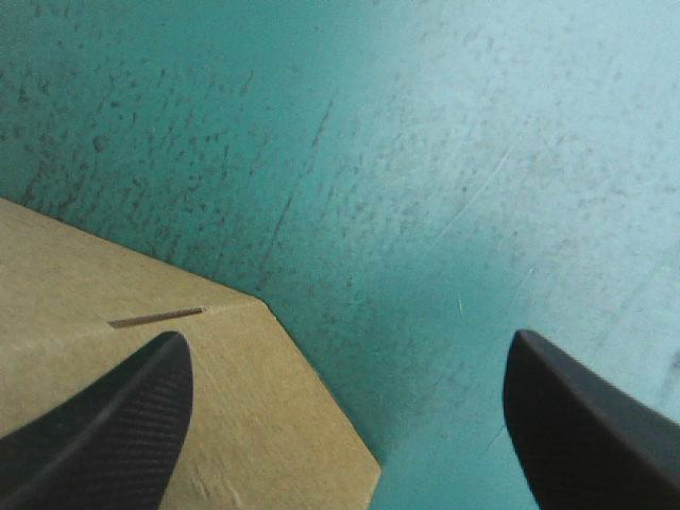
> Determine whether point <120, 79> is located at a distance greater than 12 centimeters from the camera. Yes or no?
Yes
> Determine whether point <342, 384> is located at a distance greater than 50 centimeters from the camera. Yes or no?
No
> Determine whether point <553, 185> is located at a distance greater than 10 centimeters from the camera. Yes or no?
Yes
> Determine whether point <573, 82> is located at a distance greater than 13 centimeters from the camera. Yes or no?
Yes
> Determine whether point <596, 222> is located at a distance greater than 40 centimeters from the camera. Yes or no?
No
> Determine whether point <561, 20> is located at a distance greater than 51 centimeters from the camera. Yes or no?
No
